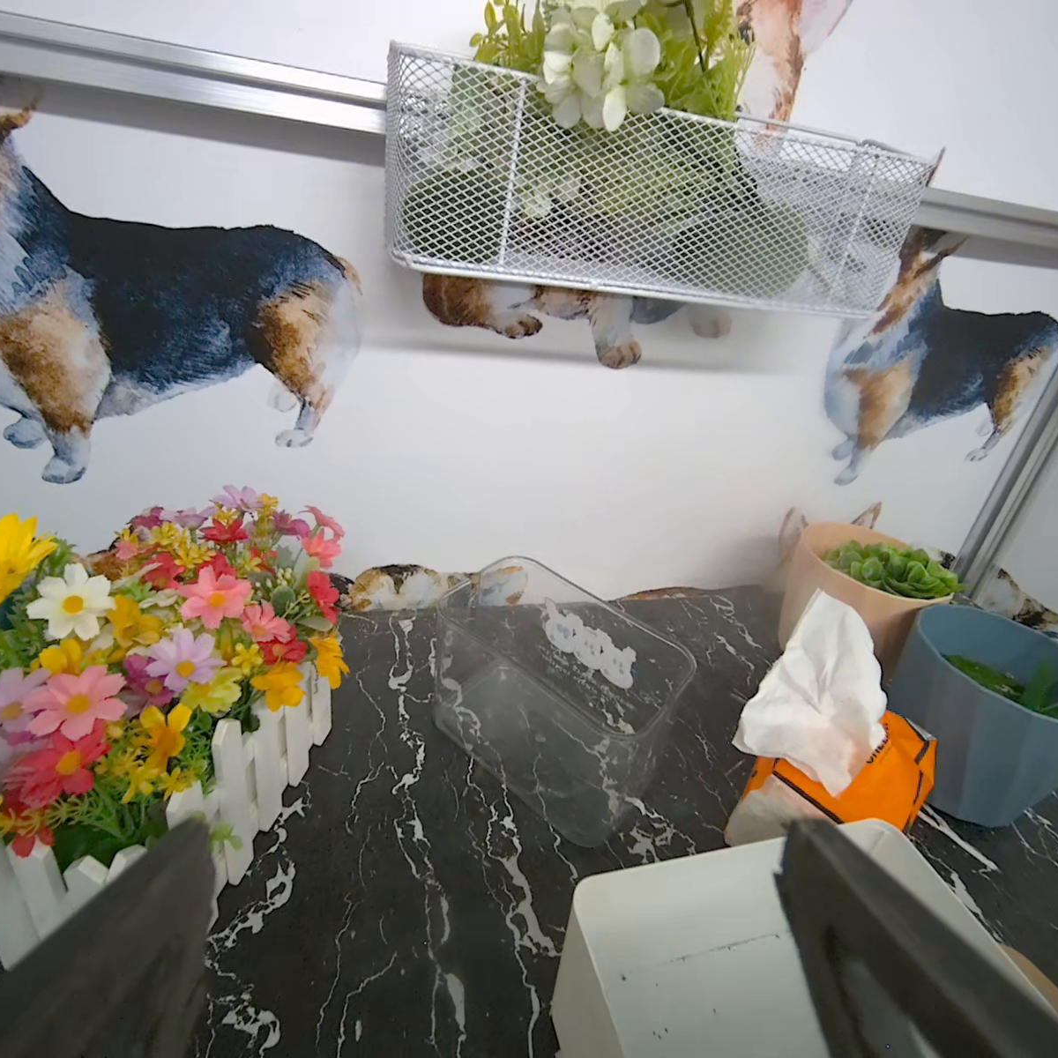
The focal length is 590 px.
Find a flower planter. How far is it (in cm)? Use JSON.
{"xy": [1010, 751], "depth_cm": 42.6}
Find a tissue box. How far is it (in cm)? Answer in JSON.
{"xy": [887, 795], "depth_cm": 38.9}
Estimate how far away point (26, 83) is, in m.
0.394
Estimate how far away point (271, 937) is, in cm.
34.4
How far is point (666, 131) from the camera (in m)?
0.380
